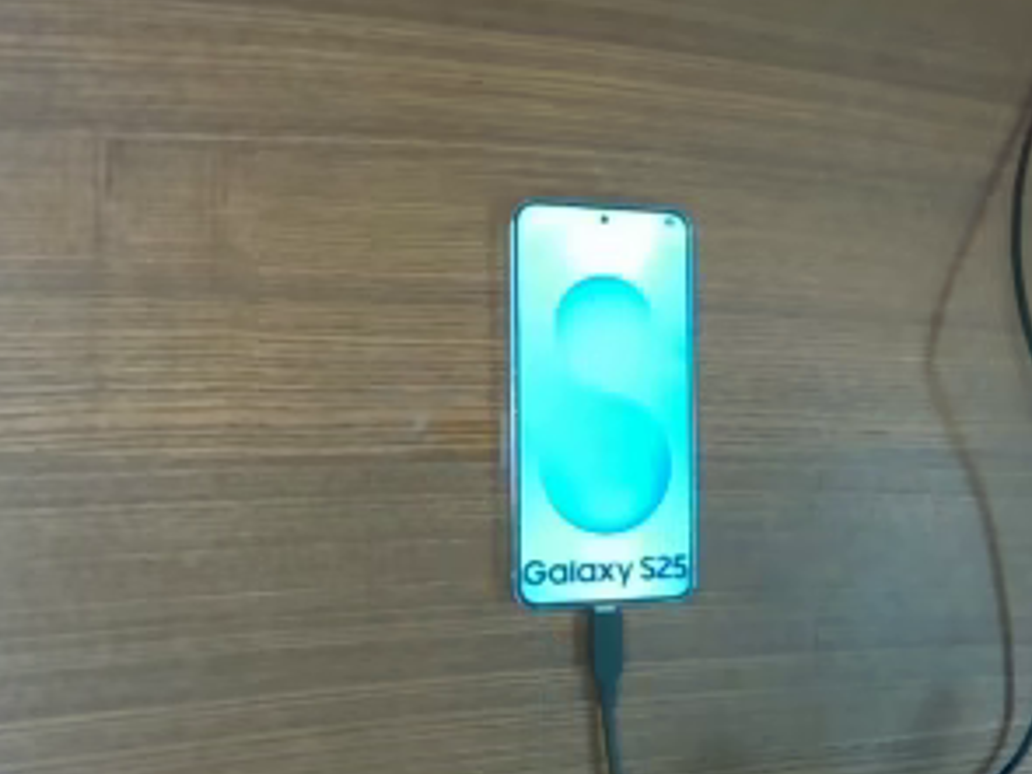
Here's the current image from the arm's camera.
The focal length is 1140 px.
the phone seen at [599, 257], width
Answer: ~7.0 cm
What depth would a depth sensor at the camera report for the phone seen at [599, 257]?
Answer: ~41.9 cm
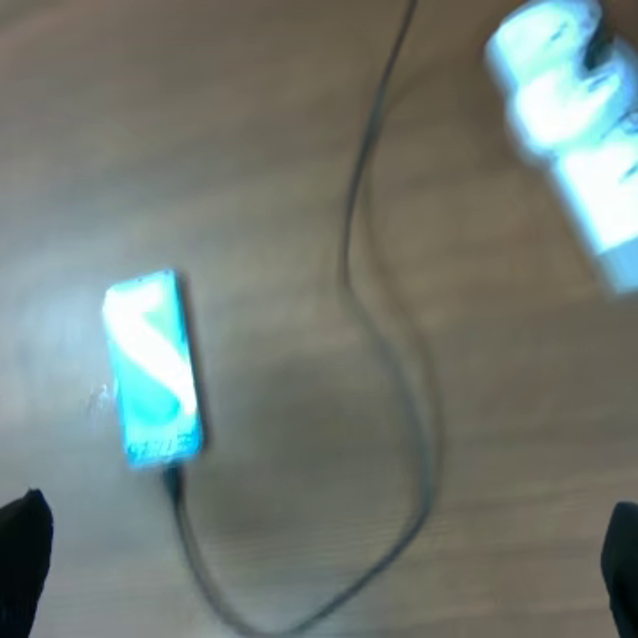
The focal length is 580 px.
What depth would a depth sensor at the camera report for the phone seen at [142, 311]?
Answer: ~47.4 cm
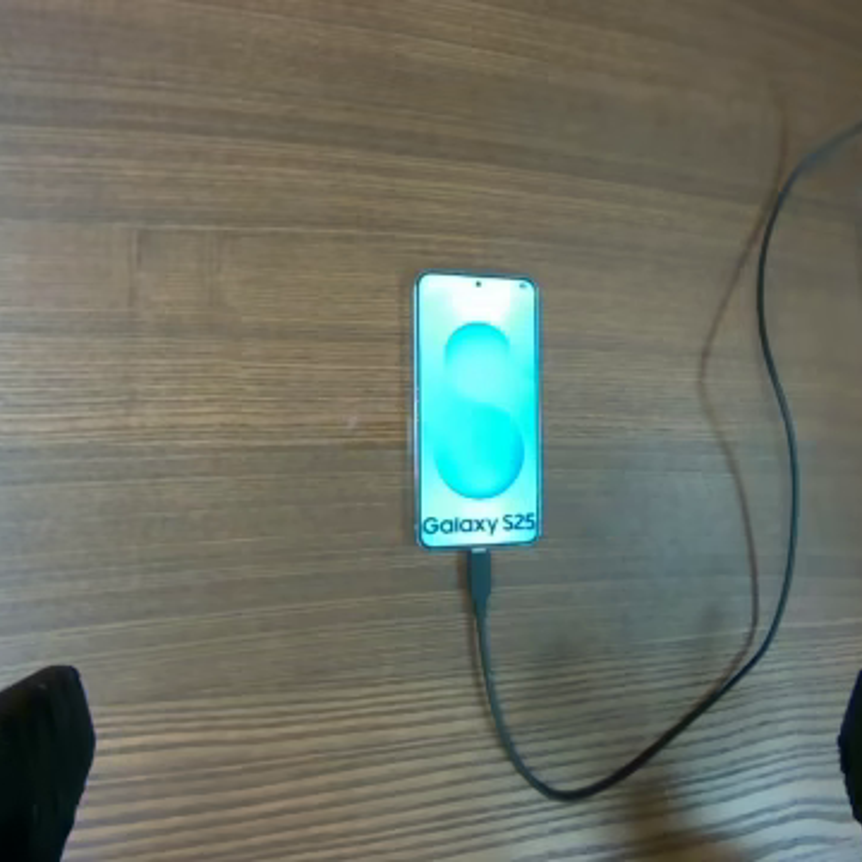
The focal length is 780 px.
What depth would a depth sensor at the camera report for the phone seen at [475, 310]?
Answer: ~41.9 cm
